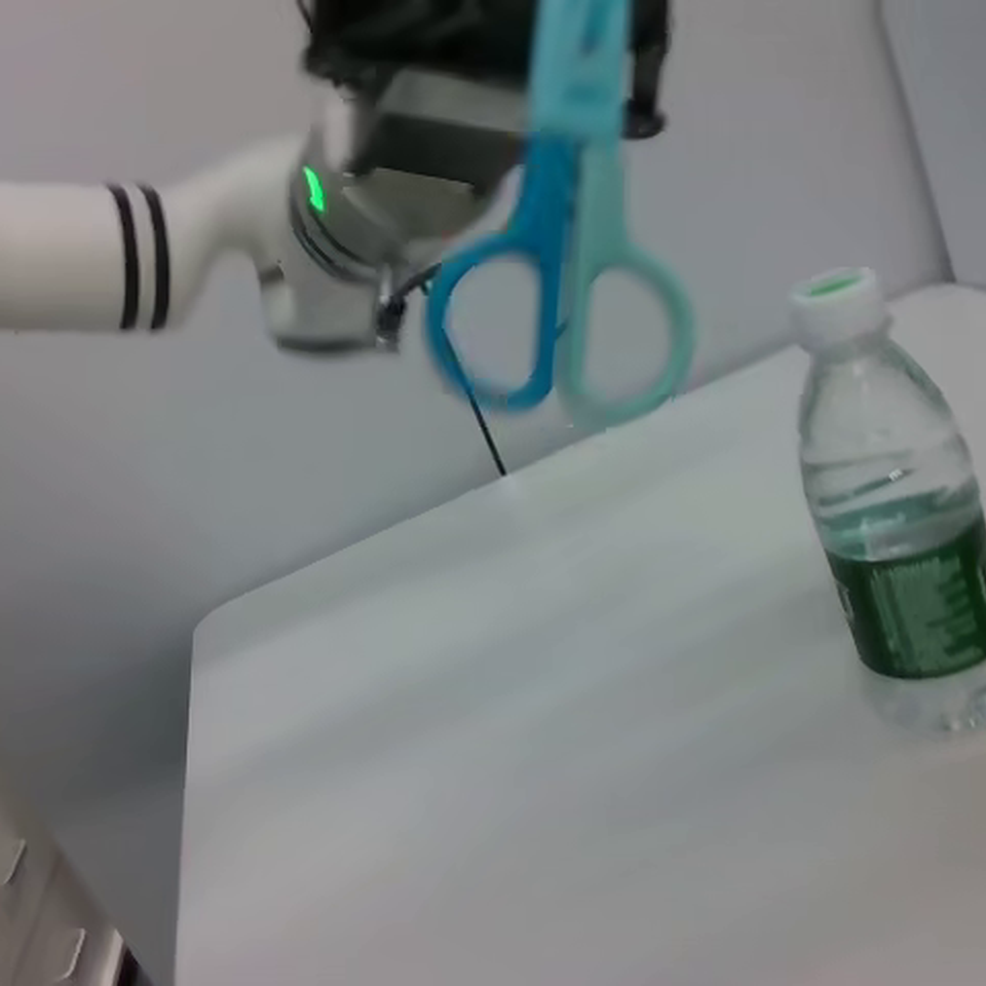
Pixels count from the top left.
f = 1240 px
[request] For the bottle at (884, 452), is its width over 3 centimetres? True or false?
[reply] true
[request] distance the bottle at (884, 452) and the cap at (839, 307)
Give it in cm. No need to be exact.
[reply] 5 centimetres
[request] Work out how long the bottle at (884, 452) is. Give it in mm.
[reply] 179 millimetres
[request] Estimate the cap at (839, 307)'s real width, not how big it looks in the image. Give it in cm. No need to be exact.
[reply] 3 centimetres
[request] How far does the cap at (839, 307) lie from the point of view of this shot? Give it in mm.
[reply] 419 millimetres
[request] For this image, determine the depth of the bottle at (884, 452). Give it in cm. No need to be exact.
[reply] 44 centimetres
